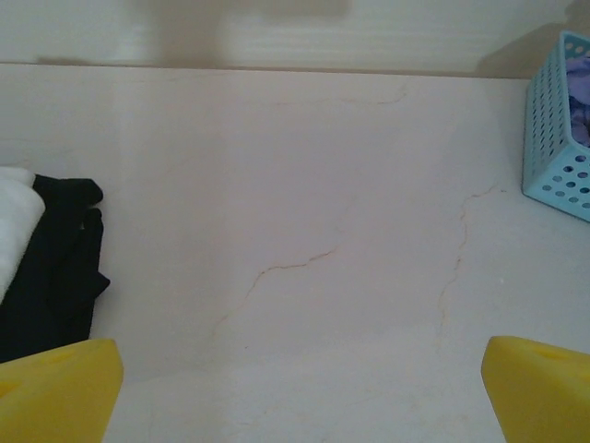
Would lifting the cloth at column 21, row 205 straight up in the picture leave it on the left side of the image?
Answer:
yes
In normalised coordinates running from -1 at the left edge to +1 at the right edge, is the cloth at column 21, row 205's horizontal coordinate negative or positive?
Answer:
negative
